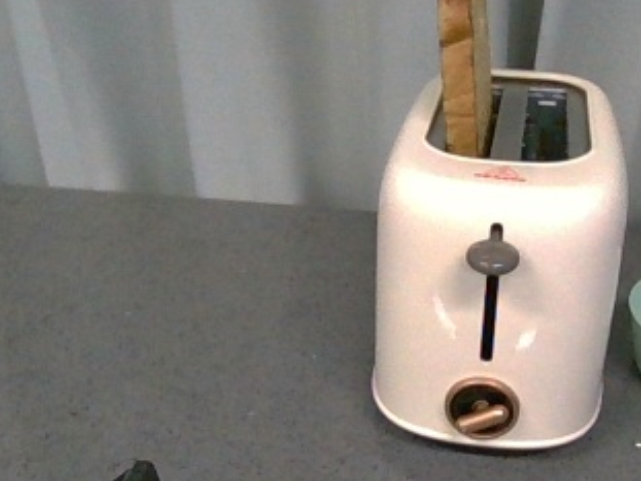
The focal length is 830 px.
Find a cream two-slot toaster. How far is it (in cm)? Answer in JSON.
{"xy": [501, 244], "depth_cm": 36.9}
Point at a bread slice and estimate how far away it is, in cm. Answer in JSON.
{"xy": [464, 27], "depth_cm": 41.4}
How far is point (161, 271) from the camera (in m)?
0.64
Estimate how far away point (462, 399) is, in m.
0.43
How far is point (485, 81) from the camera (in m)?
0.46
